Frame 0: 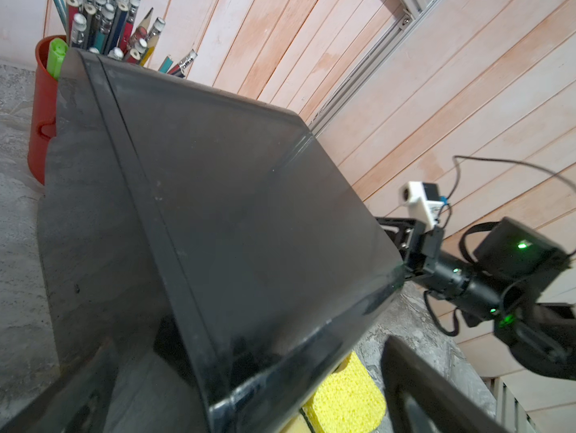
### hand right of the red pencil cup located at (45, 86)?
Yes.

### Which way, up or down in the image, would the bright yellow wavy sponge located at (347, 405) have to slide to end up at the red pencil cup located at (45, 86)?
Up.

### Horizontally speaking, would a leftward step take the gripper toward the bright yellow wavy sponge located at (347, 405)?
No.

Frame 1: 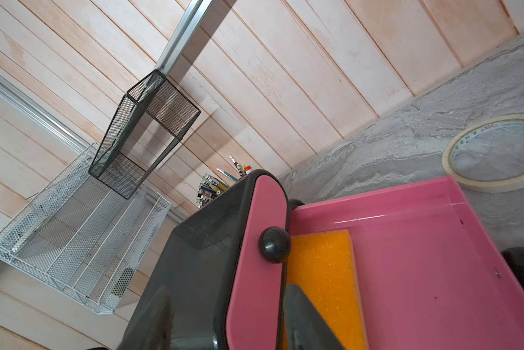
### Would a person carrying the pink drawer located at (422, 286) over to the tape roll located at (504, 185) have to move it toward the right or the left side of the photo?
Right.

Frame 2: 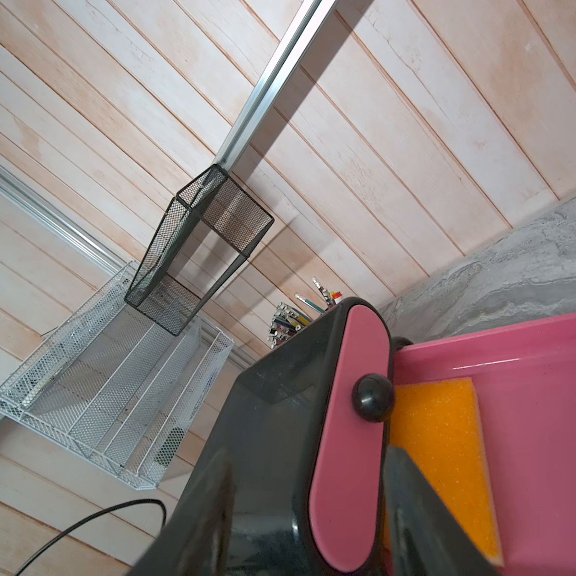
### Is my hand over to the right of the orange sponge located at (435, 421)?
No.

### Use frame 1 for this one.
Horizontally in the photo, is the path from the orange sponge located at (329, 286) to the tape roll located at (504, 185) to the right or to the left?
Right.

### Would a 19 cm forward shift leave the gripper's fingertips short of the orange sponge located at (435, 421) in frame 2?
No.

